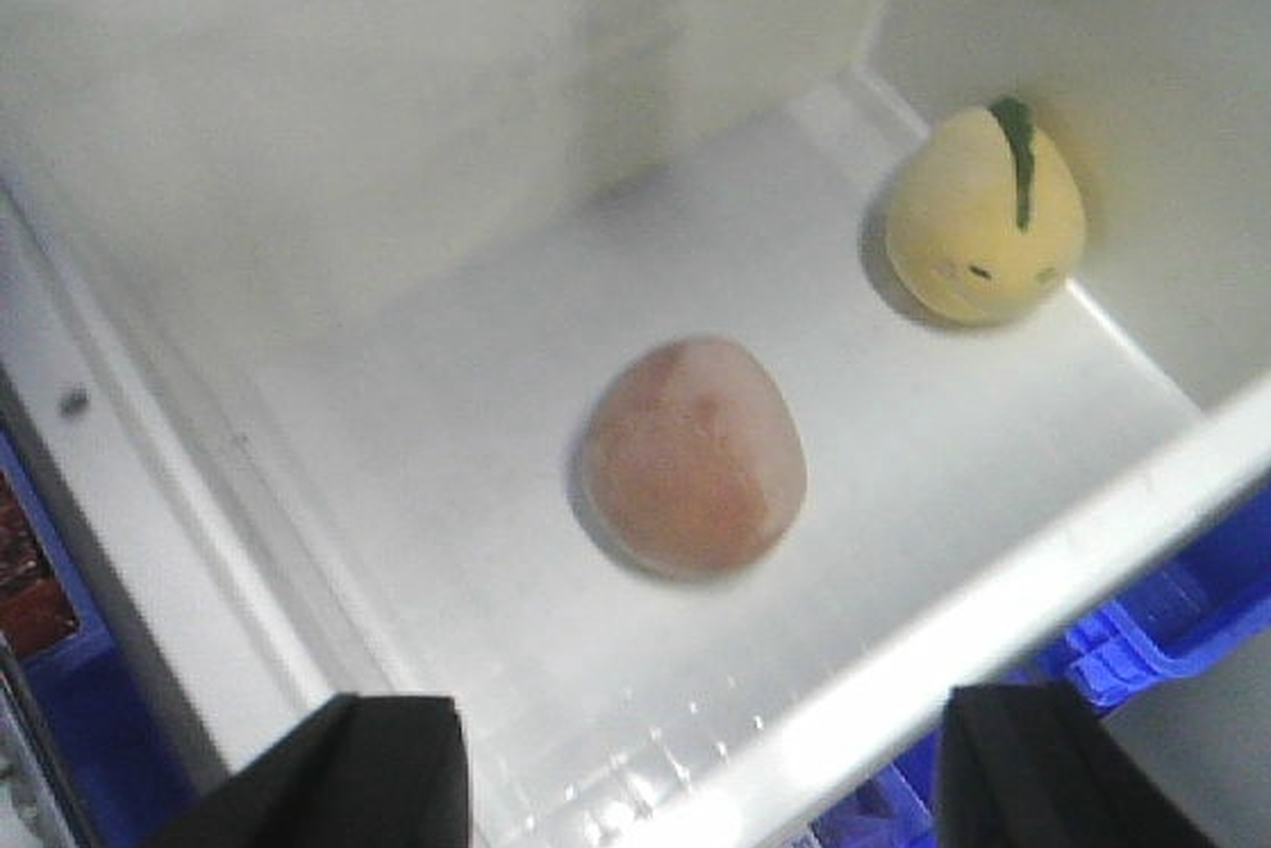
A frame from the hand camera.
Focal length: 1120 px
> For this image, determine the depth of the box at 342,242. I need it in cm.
42.9 cm
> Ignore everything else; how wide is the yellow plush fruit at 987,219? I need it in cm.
8.0 cm
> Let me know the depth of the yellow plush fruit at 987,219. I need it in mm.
449 mm
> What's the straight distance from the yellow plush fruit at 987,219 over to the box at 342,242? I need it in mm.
252 mm
